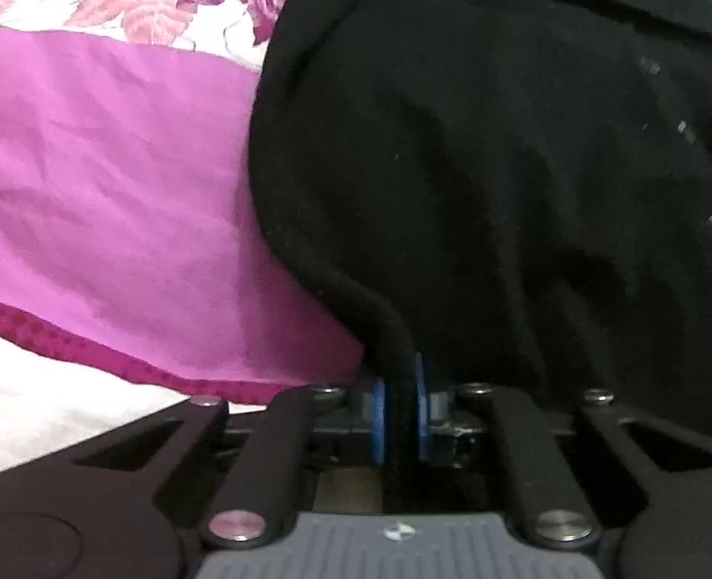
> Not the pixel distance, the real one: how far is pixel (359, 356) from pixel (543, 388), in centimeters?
5.6 centimeters
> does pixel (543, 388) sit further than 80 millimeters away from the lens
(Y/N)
Y
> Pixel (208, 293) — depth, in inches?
6.3 inches
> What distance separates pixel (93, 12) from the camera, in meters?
0.207 meters
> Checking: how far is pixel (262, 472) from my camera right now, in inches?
3.0 inches
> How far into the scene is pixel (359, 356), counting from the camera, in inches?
6.2 inches
